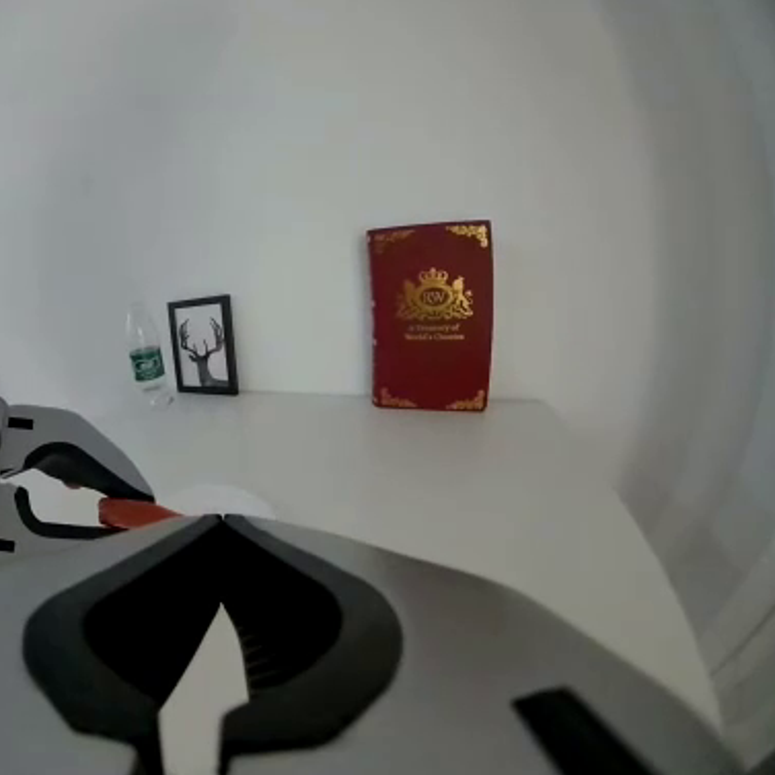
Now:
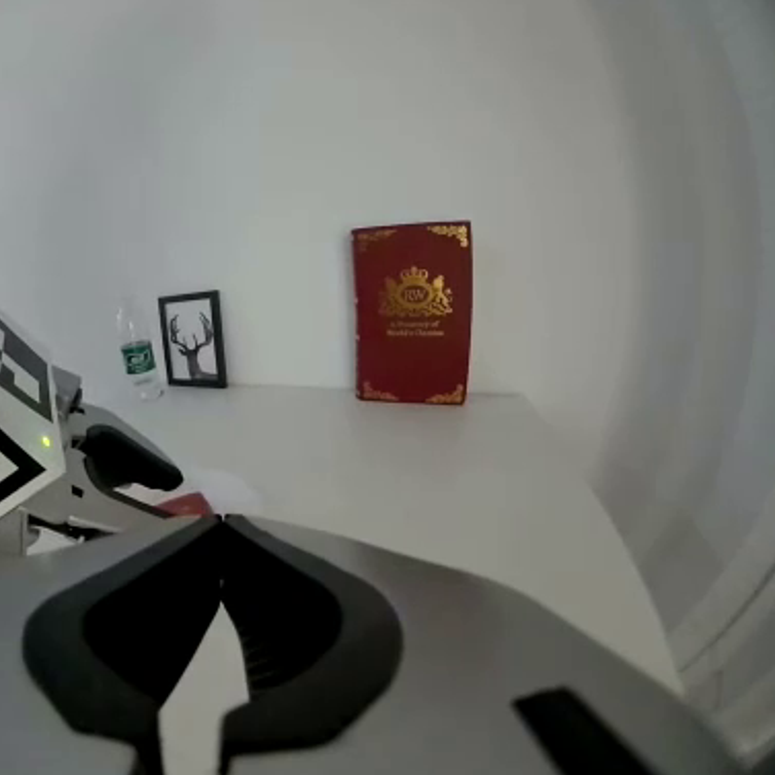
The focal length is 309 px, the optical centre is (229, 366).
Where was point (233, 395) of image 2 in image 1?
[245, 402]
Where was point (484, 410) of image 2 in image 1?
[505, 416]
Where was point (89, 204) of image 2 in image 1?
[97, 209]
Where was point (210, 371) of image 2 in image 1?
[221, 377]
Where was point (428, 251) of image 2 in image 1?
[447, 252]
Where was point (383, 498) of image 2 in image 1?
[407, 511]
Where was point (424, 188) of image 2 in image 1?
[440, 187]
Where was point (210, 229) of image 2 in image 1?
[221, 232]
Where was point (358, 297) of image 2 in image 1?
[375, 300]
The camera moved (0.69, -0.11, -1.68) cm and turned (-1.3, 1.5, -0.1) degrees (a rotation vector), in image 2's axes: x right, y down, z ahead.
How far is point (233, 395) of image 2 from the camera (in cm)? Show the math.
In image 1: (245, 402)
Lens distortion: small
With the camera's turn undone = (245, 402) rotated by (1.3, -1.5, 0.1) degrees = (237, 395)
Shift in x = 237 − 233 = 4 px, too small to triangulate
Depth by eye ≈ 59.0 cm
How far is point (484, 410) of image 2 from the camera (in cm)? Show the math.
In image 1: (505, 416)
Lens distortion: too large to triangulate
Depth by eye ≈ 38.6 cm
